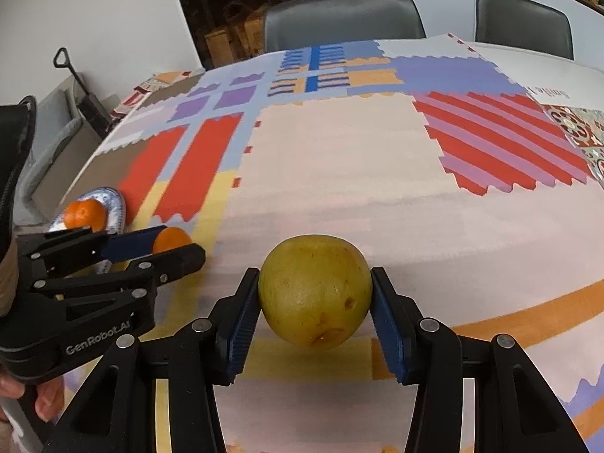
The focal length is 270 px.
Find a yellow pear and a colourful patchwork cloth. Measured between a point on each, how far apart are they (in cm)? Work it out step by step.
Yellow pear: pixel (314, 279), depth ≈ 8.9 cm
Colourful patchwork cloth: pixel (511, 212), depth ≈ 17.0 cm
Offset in the image plane ≈ 15.4 cm
Depth offset = 17.0 − 8.9 = 8.1 cm
Total distance = √(offset in the image plane² + depth offset²) = √(15.4² + 8.1²) = 17.4 cm
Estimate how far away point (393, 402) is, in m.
0.109
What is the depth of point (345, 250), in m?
0.099
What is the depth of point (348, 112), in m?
0.296
